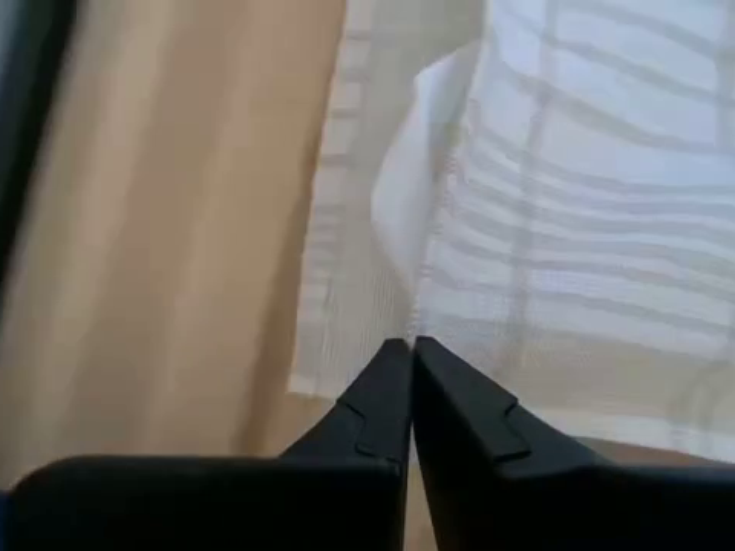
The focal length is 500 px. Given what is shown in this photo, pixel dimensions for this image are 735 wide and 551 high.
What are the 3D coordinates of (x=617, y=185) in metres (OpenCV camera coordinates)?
(0.094, -0.034, 0.190)

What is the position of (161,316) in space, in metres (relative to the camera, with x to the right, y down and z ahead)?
(-0.093, 0.018, 0.221)

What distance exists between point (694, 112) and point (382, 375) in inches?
7.14

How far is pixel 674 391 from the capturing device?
0.596 ft

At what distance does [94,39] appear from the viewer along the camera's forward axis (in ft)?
0.78

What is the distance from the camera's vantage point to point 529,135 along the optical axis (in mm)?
191

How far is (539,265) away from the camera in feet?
0.61

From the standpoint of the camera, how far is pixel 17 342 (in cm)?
23.0

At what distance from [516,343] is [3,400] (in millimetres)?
234

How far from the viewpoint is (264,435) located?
0.684ft

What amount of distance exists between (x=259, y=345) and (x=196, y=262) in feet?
0.16

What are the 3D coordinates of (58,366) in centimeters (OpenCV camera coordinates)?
(-14.5, 4.3, 22.6)

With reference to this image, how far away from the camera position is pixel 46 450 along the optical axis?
0.22 metres

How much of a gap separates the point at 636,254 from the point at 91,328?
234 mm

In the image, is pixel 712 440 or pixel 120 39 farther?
pixel 120 39

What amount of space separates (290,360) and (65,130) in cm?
16.0

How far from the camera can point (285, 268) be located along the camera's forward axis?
214 mm

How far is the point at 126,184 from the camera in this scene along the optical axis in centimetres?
22.9
